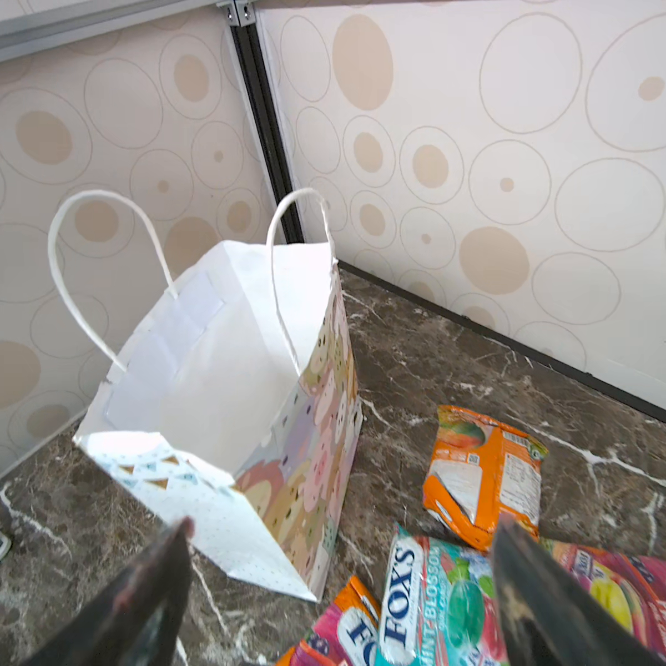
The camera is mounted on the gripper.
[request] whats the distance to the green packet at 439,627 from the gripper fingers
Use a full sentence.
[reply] The green packet at 439,627 lies roughly 31.9 centimetres from the fingertips.
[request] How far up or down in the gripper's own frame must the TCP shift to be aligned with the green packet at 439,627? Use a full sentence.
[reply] In the tool frame, the vertical correction needed to align with the green packet at 439,627 is 28.1 centimetres down.
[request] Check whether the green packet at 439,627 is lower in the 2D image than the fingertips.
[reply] Yes.
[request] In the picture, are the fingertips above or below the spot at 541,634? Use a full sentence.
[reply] The fingertips appear above the spot at 541,634 in the picture.
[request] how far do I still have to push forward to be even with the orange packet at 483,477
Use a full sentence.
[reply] The forward distance from the fingertips along the gripper's pointing direction to the orange packet at 483,477 is 22.7 centimetres.
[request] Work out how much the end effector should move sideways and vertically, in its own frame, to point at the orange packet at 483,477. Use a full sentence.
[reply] The sideways and vertical offset from the gripper's axis to the orange packet at 483,477 is 15.7 centimetres to the right and 22.6 centimetres down.
